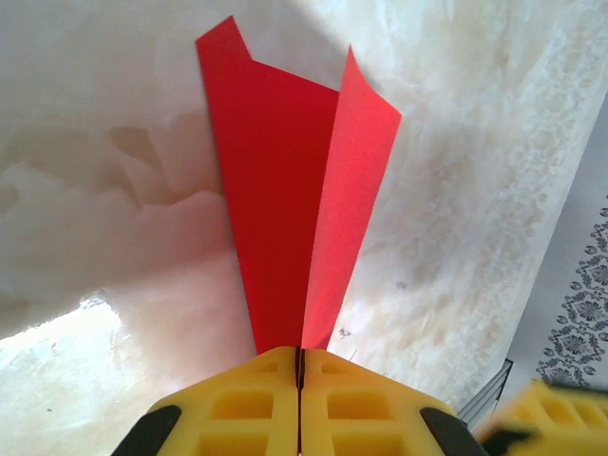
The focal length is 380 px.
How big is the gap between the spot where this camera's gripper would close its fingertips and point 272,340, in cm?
5.1

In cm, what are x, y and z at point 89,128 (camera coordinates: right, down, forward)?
(-4.7, -2.3, 8.4)

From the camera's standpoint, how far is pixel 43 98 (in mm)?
76

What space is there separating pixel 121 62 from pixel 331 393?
0.277ft

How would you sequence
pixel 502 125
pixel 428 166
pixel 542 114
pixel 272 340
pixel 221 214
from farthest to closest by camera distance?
pixel 542 114
pixel 502 125
pixel 428 166
pixel 272 340
pixel 221 214

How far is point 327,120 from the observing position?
0.404 feet

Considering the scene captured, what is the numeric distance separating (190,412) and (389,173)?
0.470ft

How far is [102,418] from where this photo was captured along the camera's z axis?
0.361ft

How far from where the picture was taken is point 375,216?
18.2 cm

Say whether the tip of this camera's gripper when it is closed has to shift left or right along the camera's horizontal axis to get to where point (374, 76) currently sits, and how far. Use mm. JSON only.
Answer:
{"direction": "right", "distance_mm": 30}

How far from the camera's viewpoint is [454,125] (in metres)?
0.210

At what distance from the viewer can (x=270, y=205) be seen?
121 mm

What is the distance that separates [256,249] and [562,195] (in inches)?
21.04

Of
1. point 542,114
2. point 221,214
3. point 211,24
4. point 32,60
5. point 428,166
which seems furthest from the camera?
point 542,114

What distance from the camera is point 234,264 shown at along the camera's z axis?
0.128m

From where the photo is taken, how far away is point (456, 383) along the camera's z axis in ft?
1.333

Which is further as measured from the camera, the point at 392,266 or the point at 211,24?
the point at 392,266

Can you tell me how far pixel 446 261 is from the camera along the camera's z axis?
0.268m

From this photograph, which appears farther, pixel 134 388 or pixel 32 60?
pixel 134 388

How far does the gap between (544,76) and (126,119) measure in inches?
13.00

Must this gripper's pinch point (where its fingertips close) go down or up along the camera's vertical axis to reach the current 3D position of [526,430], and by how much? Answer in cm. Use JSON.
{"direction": "down", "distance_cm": 3.8}

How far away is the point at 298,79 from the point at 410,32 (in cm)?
6.9

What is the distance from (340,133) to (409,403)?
9.1cm

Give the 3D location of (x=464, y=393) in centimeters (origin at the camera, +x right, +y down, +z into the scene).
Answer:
(20.3, 19.8, 45.2)

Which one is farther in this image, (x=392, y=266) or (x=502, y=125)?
(x=502, y=125)

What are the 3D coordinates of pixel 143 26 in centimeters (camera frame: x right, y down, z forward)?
(-3.5, -4.7, 8.5)

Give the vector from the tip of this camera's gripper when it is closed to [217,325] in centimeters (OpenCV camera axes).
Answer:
(-2.9, -0.1, 3.7)
